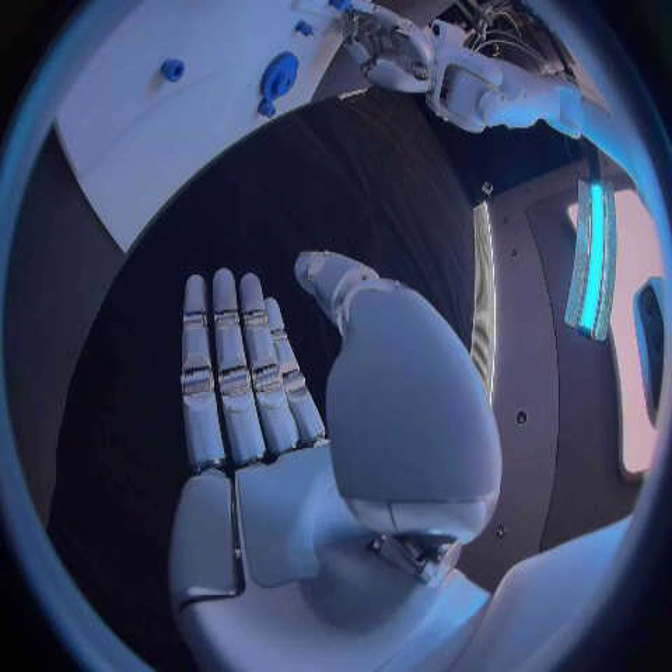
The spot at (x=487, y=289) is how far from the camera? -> 5.2 feet
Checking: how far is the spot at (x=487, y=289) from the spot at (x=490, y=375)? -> 2.6 feet
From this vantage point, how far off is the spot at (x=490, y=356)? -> 4.5 feet
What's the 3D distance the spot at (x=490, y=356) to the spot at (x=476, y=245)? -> 4.0 feet
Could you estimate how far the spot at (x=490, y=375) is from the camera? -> 4.3 feet
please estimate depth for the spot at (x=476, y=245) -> 6.1 feet
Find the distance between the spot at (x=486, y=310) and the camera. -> 5.1 feet
